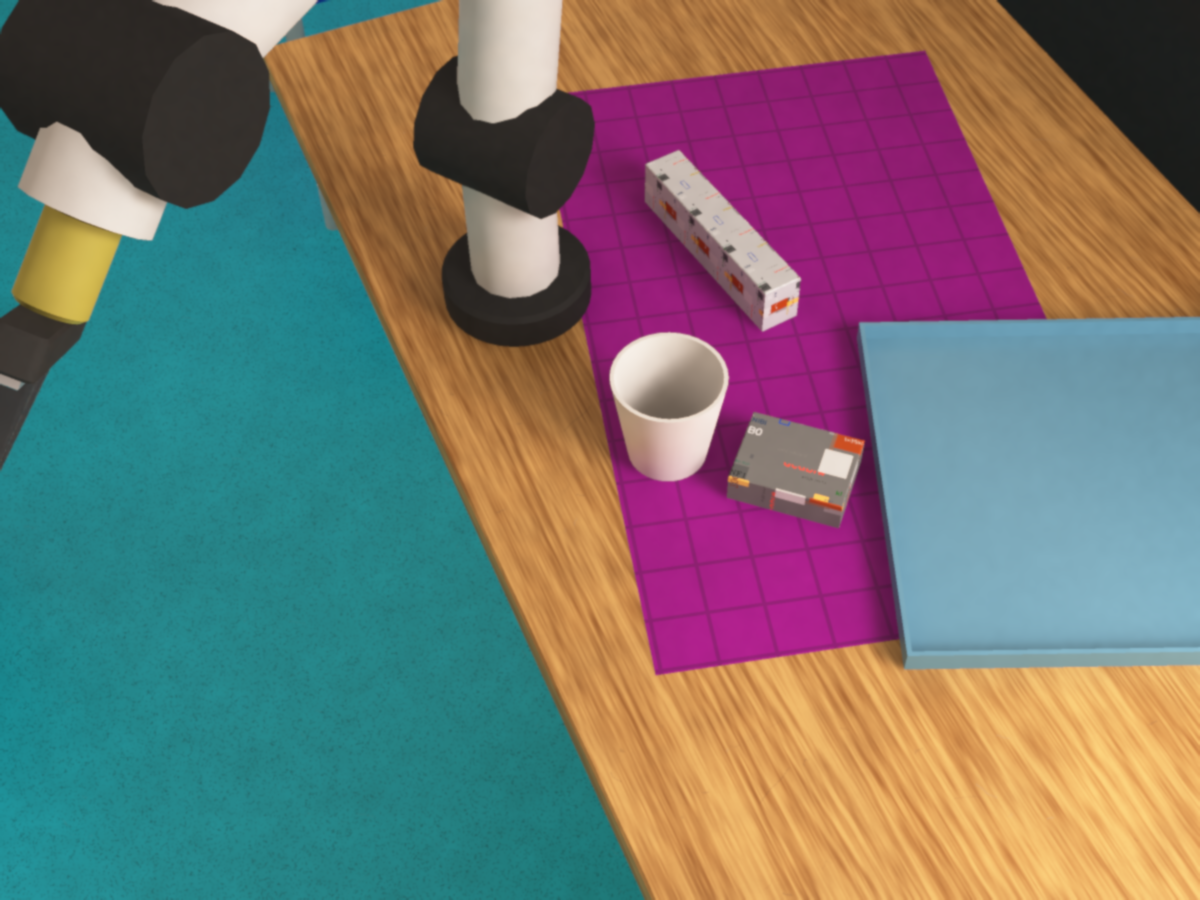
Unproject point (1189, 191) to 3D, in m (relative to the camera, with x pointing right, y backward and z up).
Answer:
(0.591, -1.589, 0.259)

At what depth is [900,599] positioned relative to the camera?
1122 millimetres

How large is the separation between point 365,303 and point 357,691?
2.277ft

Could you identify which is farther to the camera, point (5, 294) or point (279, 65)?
point (5, 294)

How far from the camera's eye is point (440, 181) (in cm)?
142.7

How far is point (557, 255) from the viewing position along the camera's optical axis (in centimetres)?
129.3

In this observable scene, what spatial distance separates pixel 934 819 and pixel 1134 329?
18.65 inches

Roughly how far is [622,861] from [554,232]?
0.933 meters

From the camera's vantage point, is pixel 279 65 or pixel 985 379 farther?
pixel 279 65

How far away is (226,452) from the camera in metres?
2.311

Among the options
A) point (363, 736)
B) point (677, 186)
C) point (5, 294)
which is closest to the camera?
point (677, 186)

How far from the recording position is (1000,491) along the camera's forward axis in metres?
1.198

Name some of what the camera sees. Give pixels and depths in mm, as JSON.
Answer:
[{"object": "box", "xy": [722, 240], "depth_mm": 1309}]

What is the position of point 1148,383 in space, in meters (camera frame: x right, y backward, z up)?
(0.436, -1.261, 0.053)

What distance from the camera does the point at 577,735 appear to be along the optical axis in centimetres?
108.3

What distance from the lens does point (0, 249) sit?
2580 mm

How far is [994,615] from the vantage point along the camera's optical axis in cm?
113.0

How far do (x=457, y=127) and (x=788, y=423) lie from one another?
0.333 m
